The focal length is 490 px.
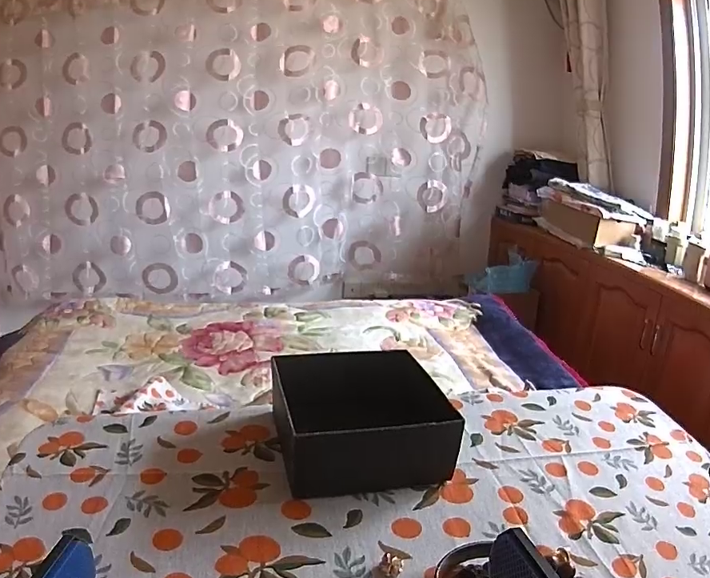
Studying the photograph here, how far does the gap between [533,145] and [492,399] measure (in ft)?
7.278

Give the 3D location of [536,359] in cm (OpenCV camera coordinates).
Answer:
(49.5, 16.9, 126.3)

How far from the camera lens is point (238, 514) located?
30.5cm

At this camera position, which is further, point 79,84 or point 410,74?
point 410,74

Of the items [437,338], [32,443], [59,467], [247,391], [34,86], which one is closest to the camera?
[59,467]

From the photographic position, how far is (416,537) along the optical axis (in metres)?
0.297

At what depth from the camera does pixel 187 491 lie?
32.3 centimetres

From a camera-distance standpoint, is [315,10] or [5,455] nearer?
[5,455]

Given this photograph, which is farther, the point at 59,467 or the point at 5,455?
the point at 5,455

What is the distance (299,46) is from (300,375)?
1.943m

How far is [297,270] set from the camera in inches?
89.01

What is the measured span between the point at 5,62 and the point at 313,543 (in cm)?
234.0

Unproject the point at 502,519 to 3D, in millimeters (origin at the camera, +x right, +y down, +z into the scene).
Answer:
(112, 160, 317)

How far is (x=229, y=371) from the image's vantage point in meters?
1.093

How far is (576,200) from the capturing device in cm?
182.0

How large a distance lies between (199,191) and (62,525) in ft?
6.330

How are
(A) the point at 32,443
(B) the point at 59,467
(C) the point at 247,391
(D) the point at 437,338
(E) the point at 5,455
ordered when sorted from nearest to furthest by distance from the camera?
(B) the point at 59,467 → (A) the point at 32,443 → (E) the point at 5,455 → (C) the point at 247,391 → (D) the point at 437,338

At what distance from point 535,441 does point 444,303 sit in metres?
1.253

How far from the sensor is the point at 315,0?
1.934 metres

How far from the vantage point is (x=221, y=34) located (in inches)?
74.05

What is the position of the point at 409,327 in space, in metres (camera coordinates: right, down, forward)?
(0.158, 0.106, 1.413)

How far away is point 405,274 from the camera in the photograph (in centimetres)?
236.3

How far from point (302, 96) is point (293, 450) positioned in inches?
78.37
